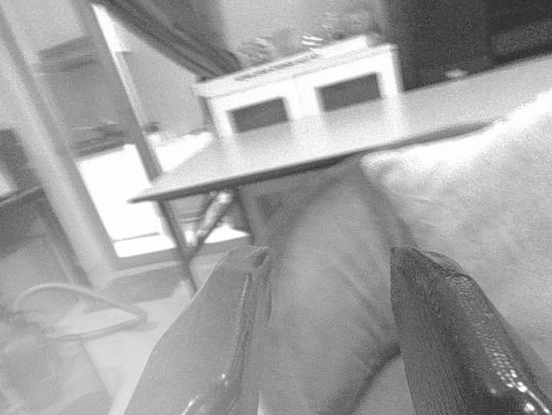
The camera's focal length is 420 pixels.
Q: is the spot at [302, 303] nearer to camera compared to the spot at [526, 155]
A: no
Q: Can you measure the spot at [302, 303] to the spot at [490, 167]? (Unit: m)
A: 0.449
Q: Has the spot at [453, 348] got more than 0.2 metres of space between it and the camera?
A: no
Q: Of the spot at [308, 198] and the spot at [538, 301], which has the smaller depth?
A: spot at [538, 301]
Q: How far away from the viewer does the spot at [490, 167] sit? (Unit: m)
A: 0.227
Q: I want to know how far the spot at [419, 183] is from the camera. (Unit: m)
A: 0.246
